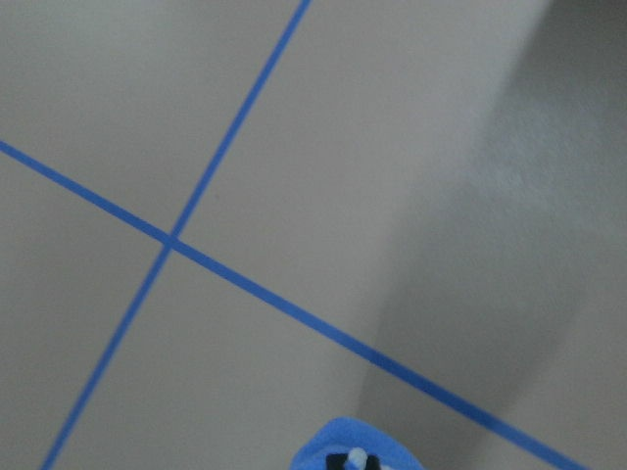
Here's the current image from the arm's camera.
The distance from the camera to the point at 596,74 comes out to 366 mm.
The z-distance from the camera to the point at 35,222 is 462 mm.
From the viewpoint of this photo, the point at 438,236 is 366 mm away.
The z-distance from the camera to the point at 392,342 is 355 mm.
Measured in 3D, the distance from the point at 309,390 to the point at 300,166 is 191 mm.
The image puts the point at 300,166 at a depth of 408 mm.
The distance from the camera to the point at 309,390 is 362 mm.
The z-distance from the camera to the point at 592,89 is 364 mm.
